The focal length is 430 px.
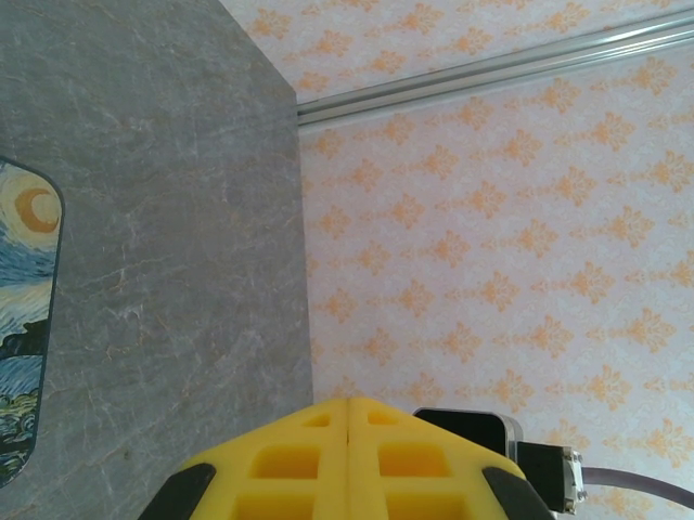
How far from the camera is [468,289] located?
0.640m

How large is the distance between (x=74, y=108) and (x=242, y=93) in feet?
0.867

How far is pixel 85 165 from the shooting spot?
29.8 centimetres

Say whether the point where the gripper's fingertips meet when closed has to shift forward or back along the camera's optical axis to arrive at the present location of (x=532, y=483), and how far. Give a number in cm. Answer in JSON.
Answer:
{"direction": "forward", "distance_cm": 6.9}

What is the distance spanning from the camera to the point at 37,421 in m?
0.174

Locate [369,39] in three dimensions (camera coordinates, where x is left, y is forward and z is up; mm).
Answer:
(-39, 595, 311)

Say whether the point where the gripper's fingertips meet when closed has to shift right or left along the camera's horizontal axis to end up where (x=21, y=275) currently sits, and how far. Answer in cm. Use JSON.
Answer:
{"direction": "left", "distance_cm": 13.3}

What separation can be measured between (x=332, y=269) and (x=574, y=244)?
0.365 m

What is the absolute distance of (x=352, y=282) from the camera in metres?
0.698

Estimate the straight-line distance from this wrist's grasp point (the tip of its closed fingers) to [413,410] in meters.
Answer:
0.589

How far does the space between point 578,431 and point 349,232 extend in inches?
17.22

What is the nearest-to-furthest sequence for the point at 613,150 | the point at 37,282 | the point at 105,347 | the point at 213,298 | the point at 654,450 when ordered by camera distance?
the point at 37,282
the point at 105,347
the point at 213,298
the point at 654,450
the point at 613,150

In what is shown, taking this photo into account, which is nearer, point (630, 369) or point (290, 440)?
point (290, 440)

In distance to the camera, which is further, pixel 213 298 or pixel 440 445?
pixel 213 298

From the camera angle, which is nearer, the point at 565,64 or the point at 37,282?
the point at 37,282

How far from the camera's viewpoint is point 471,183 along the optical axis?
0.660 m

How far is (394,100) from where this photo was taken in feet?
2.279

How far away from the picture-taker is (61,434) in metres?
0.259

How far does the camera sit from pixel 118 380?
304 millimetres

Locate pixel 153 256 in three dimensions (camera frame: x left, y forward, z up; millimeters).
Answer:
(156, 352, 4)

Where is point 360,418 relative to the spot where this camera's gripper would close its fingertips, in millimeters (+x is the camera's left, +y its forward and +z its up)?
(-2, -14, 5)

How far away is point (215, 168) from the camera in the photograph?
0.454 m

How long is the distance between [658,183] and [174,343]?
2.105ft

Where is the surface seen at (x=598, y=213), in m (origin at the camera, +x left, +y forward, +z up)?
(-0.362, 0.598, 0.067)

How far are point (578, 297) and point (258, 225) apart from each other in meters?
0.449

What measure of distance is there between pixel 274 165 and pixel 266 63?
15.1 cm

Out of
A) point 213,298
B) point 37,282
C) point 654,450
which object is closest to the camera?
point 37,282
